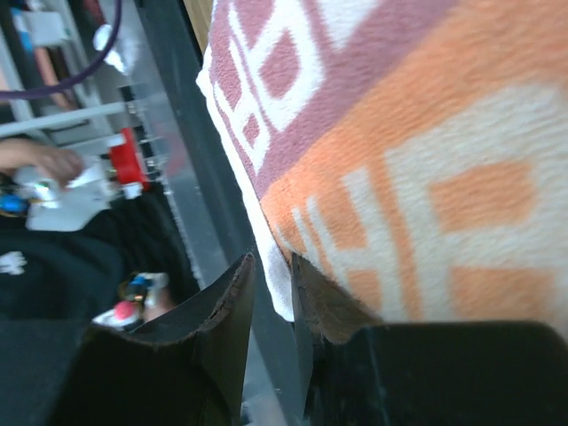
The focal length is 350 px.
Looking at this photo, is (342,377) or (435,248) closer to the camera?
(342,377)

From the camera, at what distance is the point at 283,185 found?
0.449 feet

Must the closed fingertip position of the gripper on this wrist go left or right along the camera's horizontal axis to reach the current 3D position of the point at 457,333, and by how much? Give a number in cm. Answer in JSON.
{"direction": "right", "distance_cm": 2.2}

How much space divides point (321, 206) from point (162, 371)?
0.077 m

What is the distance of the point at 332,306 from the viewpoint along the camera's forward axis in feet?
0.288

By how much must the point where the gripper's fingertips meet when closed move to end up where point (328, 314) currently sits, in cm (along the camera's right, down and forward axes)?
(1.5, 0.4, -6.6)

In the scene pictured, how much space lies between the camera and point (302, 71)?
4.10 inches

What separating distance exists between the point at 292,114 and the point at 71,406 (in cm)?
10.0

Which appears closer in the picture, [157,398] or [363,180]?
[157,398]

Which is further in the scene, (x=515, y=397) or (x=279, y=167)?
(x=279, y=167)

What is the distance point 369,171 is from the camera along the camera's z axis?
0.092 metres

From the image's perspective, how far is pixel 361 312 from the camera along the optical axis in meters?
0.084

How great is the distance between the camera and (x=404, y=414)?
2.9 centimetres

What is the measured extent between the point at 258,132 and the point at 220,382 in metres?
0.094

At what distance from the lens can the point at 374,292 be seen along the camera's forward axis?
103 mm

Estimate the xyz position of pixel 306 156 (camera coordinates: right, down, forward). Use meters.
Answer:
(0.007, -0.019, 0.116)

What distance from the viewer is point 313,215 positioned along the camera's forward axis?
0.123 meters

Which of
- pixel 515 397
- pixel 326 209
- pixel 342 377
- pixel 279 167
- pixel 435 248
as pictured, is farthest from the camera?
pixel 279 167

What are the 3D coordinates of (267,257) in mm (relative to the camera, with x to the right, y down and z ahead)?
(-9, 20, 166)

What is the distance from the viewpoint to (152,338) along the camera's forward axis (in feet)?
0.208

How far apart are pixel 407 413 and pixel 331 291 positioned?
71mm

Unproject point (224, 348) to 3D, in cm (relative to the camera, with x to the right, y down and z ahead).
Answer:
(-1.5, 3.4, 8.9)

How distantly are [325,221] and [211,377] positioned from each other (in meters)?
0.061

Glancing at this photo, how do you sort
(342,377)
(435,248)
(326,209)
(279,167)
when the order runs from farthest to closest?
1. (279,167)
2. (326,209)
3. (435,248)
4. (342,377)

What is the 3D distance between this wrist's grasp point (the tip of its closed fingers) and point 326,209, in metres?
0.044
